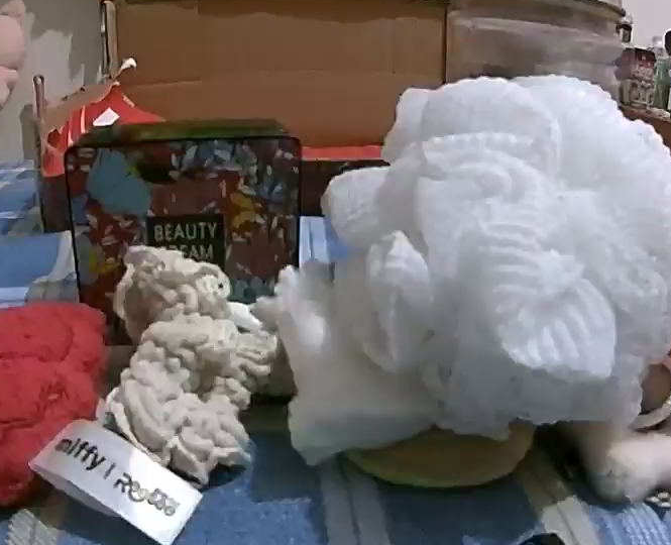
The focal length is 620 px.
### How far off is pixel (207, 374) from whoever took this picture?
Roughly 13.6 cm.

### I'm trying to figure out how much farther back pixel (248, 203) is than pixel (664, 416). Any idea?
4.4 cm, approximately.

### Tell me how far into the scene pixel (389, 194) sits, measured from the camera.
About 13.1 cm from the camera.

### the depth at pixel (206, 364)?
Depth: 13.5 cm.

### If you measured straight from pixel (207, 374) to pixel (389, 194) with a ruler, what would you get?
Roughly 5.7 cm in a straight line.

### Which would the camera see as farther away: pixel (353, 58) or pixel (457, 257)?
Pixel (353, 58) is further away.

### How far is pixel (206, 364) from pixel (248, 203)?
Roughly 5.9 cm.

